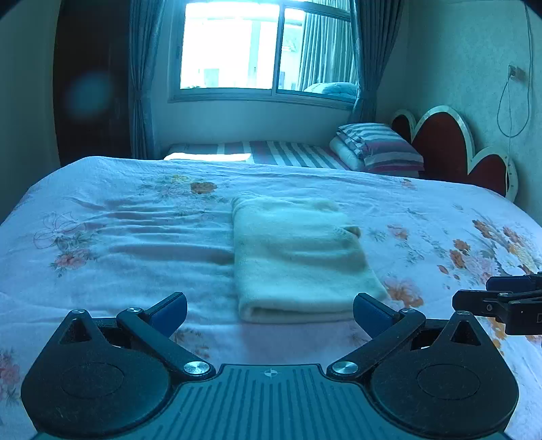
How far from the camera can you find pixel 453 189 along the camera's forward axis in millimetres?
781

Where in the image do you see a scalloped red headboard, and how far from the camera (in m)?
(450, 145), 1.426 m

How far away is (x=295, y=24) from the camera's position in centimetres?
247.6

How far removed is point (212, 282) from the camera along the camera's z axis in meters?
0.33

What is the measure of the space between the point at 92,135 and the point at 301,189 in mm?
2218

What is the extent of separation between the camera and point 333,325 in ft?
0.94

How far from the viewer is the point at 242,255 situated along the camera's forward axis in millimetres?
335

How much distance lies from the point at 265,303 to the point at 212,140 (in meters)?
2.07

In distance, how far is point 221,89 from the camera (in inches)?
73.57

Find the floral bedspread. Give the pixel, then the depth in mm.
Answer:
(118, 237), 383 mm

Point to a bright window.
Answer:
[234, 47]

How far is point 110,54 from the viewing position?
55.24 inches

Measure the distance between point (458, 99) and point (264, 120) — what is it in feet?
5.41

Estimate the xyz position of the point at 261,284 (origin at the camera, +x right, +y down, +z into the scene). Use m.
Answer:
(-0.011, 0.059, 0.294)

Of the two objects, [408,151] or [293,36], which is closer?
[408,151]

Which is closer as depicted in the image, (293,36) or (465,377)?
(465,377)

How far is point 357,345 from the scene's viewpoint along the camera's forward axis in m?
0.26

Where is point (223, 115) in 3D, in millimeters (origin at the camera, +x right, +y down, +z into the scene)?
(-406, -1011, 1963)

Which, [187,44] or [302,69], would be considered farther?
[302,69]

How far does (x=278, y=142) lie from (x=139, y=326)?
7.420ft

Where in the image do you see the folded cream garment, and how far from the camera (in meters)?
(298, 257), 0.347 meters
